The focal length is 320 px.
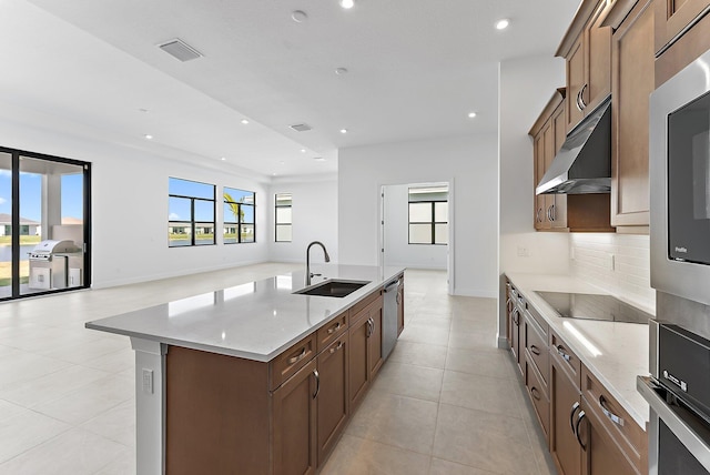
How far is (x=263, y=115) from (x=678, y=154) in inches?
213

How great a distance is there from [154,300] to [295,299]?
15.9 feet

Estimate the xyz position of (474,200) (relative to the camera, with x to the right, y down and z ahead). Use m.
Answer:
(2.35, -0.73, 6.22)

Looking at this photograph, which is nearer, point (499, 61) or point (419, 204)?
point (499, 61)

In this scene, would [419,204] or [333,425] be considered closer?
[333,425]

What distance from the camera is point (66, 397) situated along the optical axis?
2.47 meters

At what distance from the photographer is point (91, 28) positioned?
2.89 metres

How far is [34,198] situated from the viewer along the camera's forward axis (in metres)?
5.75

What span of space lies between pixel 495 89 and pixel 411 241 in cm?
633

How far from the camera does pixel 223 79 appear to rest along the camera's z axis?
3943 millimetres

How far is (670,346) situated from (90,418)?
3126 millimetres

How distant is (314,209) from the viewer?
1159cm

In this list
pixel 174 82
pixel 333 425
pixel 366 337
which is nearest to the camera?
pixel 333 425

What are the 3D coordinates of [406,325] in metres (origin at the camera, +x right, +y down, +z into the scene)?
(0.71, 1.21, 4.35)

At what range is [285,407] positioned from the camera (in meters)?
1.33

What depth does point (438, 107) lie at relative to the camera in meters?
4.88

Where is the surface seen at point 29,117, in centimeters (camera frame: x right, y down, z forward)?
(-539, -199, 523)

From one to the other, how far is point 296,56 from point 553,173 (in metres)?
2.88

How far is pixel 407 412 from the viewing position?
2.31 meters

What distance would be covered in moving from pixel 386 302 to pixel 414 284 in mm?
4614

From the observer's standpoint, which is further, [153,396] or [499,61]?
[499,61]

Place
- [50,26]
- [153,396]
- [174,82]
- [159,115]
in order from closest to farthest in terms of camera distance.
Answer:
[153,396], [50,26], [174,82], [159,115]

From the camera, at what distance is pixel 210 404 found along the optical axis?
4.37ft
